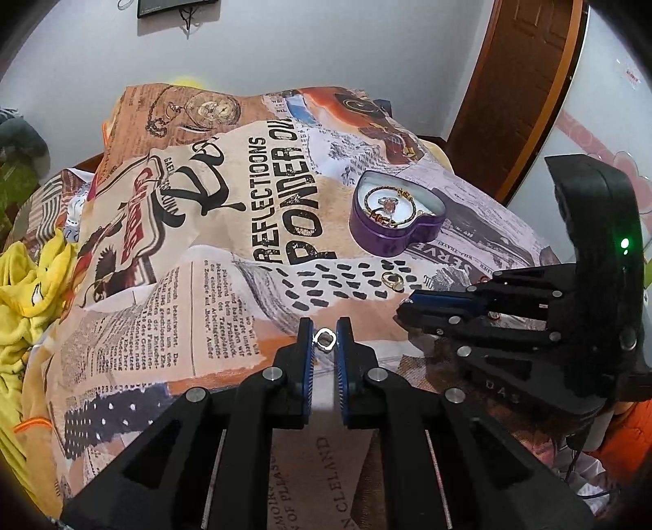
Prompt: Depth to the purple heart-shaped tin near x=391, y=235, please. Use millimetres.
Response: 209mm

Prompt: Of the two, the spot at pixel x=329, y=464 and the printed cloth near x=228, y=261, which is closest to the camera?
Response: the spot at pixel x=329, y=464

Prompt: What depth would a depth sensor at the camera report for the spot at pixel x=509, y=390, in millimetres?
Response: 74mm

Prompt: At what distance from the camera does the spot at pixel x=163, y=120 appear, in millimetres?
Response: 366mm

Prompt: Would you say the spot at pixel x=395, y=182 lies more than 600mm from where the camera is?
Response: no

